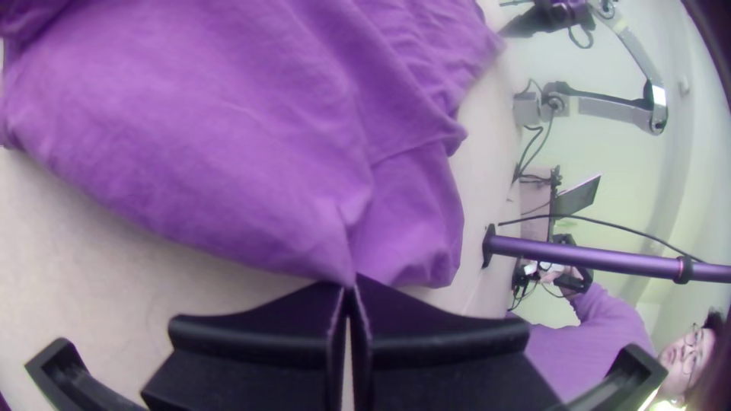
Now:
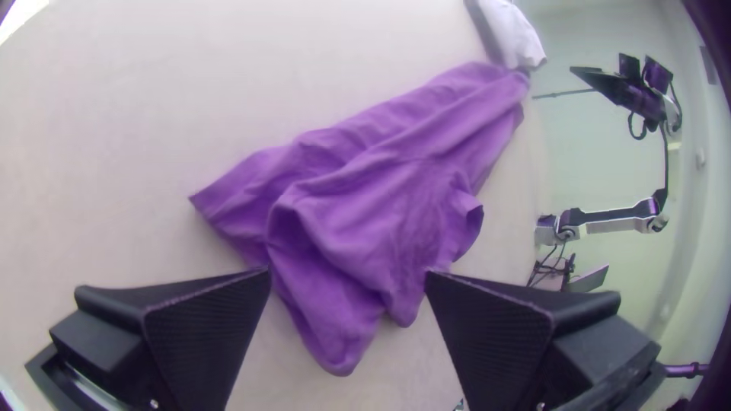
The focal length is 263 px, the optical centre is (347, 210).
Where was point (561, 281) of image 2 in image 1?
[549, 193]
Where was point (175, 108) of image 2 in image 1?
out of view
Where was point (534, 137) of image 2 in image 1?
[493, 9]
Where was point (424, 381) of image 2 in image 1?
hidden
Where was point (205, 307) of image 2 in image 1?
on the gripper
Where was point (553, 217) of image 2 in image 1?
[532, 92]
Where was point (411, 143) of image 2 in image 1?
out of view
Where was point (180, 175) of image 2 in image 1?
out of view
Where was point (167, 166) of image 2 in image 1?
out of view
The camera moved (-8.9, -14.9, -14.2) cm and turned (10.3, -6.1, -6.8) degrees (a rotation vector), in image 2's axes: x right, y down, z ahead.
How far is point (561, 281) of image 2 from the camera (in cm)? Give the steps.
In image 1: (549, 193)
Lens distortion: too large to triangulate
Depth ~ 83.3 cm
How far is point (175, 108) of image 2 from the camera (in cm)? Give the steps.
In image 1: out of view, so can't triangulate
Depth ~ 13.4 cm
